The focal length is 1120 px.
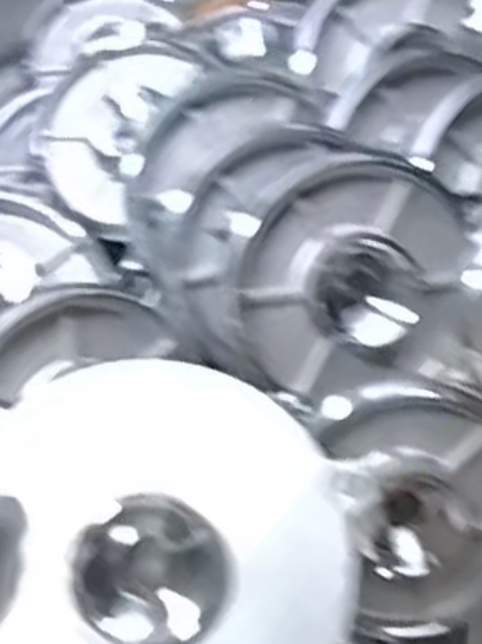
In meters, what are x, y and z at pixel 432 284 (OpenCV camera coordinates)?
(0.080, -0.016, 0.462)

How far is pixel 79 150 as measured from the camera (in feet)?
1.98

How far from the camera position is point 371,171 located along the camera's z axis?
0.46 metres

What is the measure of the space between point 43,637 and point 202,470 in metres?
0.06

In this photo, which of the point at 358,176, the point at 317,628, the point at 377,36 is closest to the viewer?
the point at 317,628

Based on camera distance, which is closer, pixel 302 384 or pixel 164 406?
pixel 164 406

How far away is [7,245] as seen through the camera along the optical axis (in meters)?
0.52

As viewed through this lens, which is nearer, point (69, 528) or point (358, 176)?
point (69, 528)

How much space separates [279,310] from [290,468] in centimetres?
15.2

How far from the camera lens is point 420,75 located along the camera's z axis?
1.681 feet

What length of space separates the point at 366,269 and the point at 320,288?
21 mm

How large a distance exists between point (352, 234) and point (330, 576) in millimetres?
186

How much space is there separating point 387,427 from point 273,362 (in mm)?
54

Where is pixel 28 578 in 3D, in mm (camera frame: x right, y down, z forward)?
(-58, 70, 311)

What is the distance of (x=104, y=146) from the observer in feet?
1.99

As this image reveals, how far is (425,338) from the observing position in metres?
0.46

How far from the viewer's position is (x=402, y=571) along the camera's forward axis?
0.45 metres

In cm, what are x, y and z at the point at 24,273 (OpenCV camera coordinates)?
(-9.9, -2.2, 51.5)

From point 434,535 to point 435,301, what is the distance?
0.318ft

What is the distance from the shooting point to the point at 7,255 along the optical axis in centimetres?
51.7

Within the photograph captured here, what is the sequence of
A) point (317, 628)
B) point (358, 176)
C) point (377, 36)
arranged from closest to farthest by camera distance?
point (317, 628) < point (358, 176) < point (377, 36)

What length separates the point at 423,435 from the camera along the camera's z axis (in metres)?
0.46
